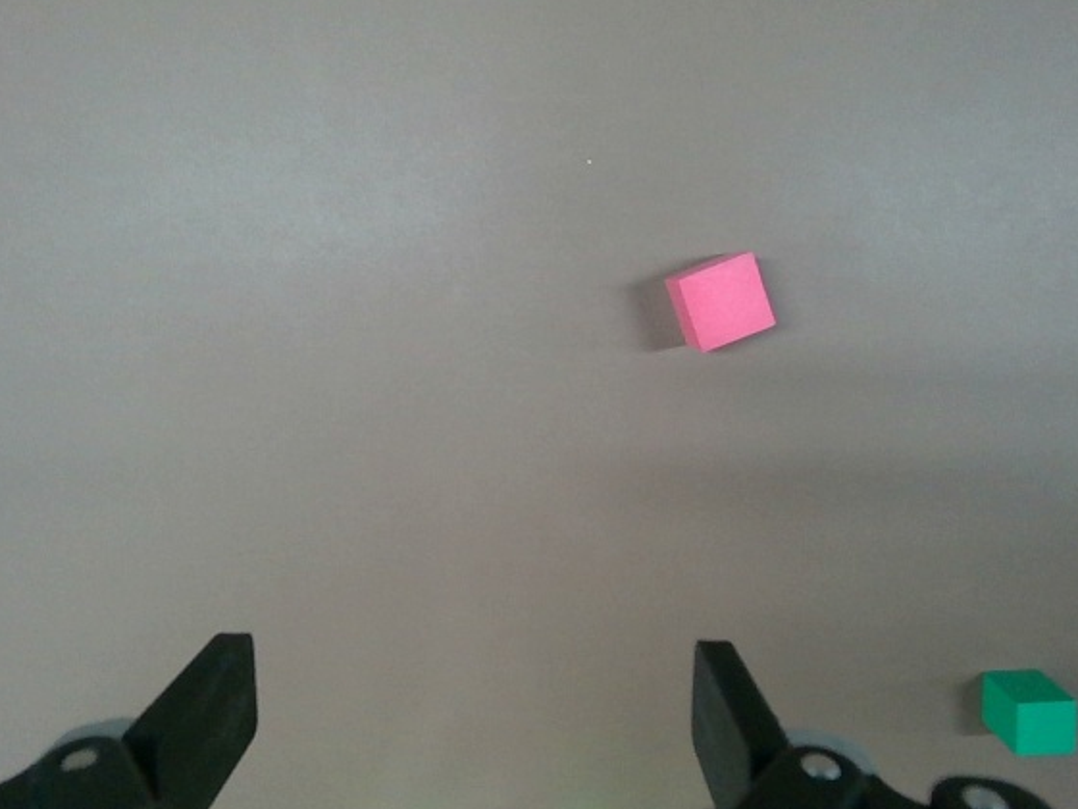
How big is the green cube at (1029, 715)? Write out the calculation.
True span: about 6.9 cm
Edges: (1029, 671), (1029, 754)
Span in the image = 754 - 671 = 83 px
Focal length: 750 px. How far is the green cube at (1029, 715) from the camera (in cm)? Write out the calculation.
Depth = focal length * true span / span in the image = 750 * 6.9 / 83 = 62.3 cm
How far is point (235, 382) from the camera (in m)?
0.65
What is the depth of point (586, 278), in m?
0.62
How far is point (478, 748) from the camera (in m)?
0.70
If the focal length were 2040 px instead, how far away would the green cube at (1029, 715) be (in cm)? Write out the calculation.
Depth = focal length * true span / span in the image = 2040 * 6.9 / 83 = 169.6 cm
